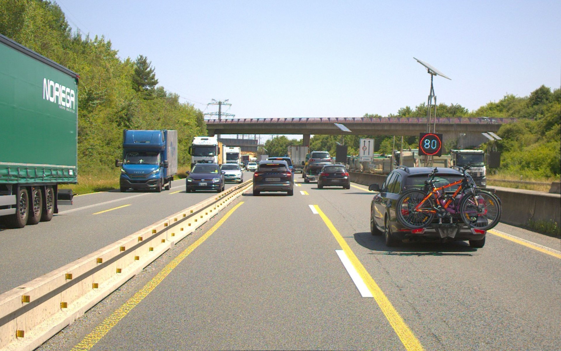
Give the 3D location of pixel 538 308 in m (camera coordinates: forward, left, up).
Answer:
(10.61, -2.76, -1.44)

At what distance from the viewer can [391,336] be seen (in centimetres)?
895

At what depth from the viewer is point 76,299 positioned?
9450 millimetres

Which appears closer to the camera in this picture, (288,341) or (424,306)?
(288,341)

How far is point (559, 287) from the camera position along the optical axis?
12.5 meters

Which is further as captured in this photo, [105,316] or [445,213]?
[445,213]

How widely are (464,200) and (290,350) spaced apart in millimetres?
8378

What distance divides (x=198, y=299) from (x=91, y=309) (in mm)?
1801

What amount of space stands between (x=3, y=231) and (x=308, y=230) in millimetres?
6543

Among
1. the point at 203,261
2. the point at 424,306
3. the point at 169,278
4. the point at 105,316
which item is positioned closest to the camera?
the point at 105,316

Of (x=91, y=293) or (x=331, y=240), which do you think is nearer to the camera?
(x=91, y=293)

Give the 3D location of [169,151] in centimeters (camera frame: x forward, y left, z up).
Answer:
(5146, 562, 106)

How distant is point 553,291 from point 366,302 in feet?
8.53

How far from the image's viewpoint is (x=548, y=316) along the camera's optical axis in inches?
399

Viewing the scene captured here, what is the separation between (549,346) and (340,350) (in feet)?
6.06

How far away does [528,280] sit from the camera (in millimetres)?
13232

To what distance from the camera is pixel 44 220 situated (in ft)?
77.7

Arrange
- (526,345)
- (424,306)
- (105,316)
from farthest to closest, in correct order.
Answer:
(424,306) > (105,316) > (526,345)

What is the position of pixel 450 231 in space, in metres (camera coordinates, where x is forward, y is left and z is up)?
(16.01, -2.76, -0.94)

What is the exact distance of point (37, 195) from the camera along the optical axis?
2286 cm

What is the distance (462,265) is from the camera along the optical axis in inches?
590

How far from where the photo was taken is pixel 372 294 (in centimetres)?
1158

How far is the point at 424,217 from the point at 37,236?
25.8 feet
